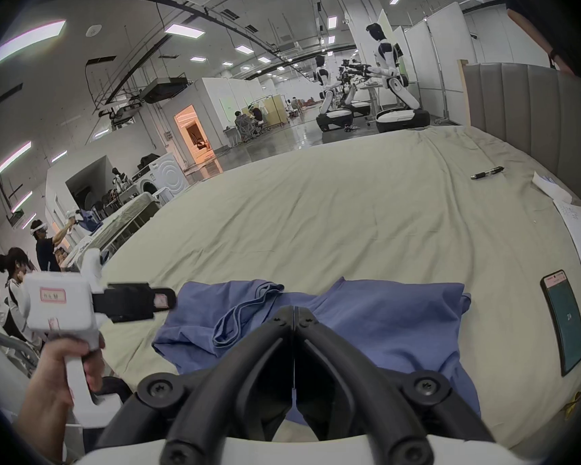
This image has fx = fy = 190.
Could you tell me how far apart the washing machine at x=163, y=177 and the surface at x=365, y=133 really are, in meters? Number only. 3.18
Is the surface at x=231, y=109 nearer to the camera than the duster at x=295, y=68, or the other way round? not in the image
